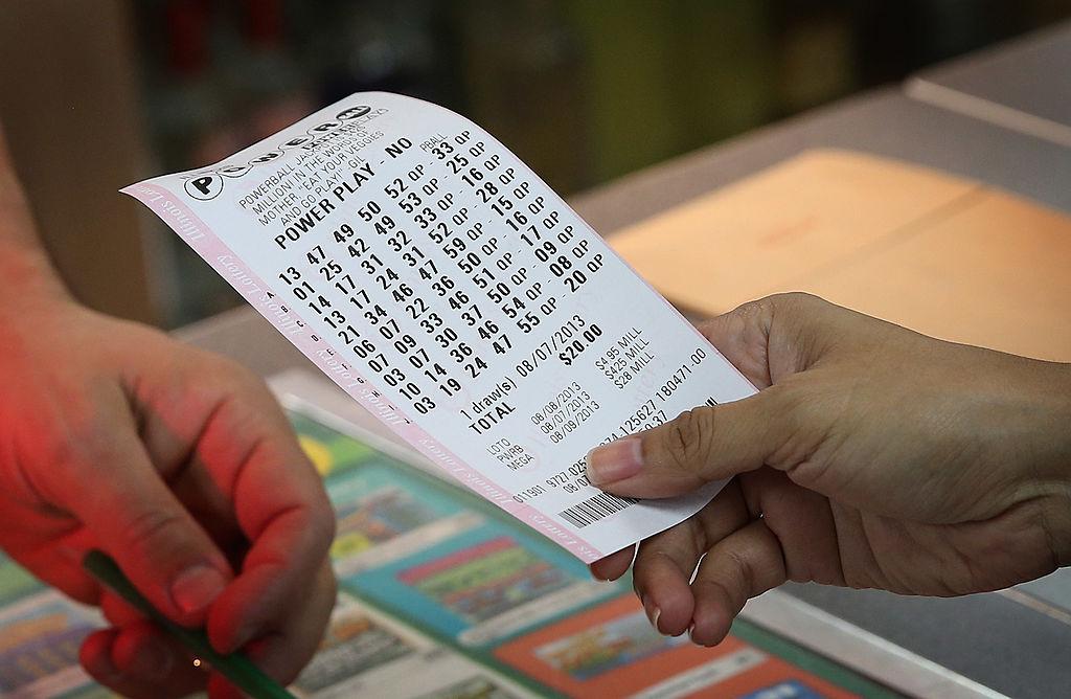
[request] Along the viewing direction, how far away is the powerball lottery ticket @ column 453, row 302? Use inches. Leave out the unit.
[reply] 23.0
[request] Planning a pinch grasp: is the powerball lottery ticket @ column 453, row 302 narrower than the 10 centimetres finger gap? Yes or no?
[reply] yes
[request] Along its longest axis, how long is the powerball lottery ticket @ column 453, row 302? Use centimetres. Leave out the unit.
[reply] 15.5
